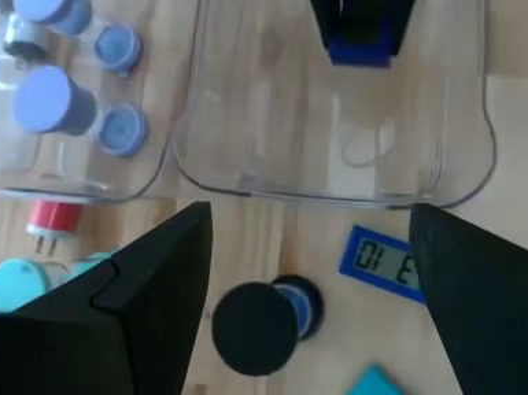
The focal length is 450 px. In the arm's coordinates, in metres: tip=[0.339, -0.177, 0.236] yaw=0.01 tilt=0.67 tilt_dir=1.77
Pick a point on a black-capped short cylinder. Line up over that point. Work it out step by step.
Black-capped short cylinder: at (254, 327)
Spot straight below the gripper: (329, 269)
Error right in the picture ~ -0.037 m
Error up in the picture ~ -0.033 m
Picture right, in the arm's axes = (cos(yaw), sin(yaw)) = (cos(0.01), sin(0.01)) = (1.000, 0.010)
Picture up, in the arm's axes = (-sin(yaw), cos(yaw)) = (-0.010, 1.000)
Move = error right * picture right + error up * picture up = -0.037 * (1.000, 0.010) + (-0.033) * (-0.010, 1.000) = (-0.037, -0.033) m
Target = tip + move = (0.339, -0.177) + (-0.037, -0.033) = (0.302, -0.210) m
Length of the move = sqrt((-0.037)**2 + (-0.033)**2) = 0.050 m
Lined up already (within 0.02 m)? 0.050 >= 0.02, so no
